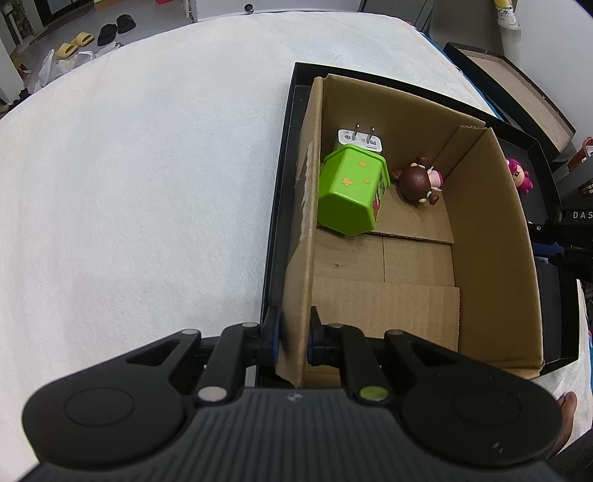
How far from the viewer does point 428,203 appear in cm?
23.5

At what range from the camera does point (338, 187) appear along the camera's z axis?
0.174 meters

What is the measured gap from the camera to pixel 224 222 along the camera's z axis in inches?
8.63

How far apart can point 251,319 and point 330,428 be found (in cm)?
15.4

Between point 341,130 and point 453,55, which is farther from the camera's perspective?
point 453,55

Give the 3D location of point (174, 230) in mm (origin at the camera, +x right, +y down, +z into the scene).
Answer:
(-98, -15, 212)

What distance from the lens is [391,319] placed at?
0.622ft

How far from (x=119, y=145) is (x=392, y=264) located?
29.1cm

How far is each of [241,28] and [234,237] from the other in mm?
357

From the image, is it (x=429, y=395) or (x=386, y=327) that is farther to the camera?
(x=386, y=327)

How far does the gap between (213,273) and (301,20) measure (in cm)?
44.2

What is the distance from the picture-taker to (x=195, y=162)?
0.236 metres

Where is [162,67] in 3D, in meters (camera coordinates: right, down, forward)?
(-0.176, -0.242, 0.282)

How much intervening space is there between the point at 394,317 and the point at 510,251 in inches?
3.91

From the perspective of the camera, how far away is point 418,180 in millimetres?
214

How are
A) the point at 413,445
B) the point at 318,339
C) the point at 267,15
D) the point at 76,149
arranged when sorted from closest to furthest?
the point at 413,445 < the point at 318,339 < the point at 76,149 < the point at 267,15

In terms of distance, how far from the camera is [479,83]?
1.315ft

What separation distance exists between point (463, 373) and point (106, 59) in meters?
0.534

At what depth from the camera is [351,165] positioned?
18.1 centimetres

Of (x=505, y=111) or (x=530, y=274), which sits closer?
(x=530, y=274)

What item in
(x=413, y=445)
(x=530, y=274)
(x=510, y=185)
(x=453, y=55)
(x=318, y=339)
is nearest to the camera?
(x=413, y=445)

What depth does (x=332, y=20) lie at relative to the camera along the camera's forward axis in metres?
0.367

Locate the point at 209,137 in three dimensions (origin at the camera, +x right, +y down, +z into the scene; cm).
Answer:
(-8.3, -10.9, 24.8)
